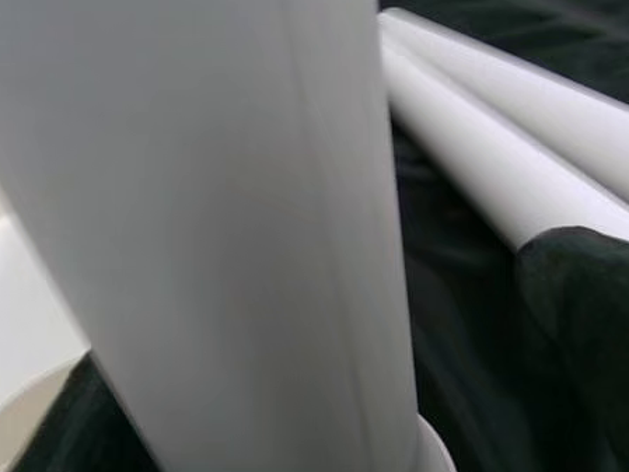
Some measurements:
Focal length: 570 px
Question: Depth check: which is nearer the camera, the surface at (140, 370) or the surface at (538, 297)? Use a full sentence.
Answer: Between the surface at (140, 370) and the surface at (538, 297), the lens is nearest to the surface at (140, 370).

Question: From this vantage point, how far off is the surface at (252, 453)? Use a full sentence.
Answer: Looking through the camera, the surface at (252, 453) is about 6.2 cm away.

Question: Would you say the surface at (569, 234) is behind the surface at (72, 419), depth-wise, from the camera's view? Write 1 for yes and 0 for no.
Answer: 1

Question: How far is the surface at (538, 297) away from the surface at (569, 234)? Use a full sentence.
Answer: The surface at (538, 297) and the surface at (569, 234) are 1.3 cm apart.

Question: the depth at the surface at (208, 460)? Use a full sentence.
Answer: The surface at (208, 460) is at a depth of 6.4 cm.

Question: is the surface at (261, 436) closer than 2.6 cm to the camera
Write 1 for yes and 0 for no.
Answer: 0

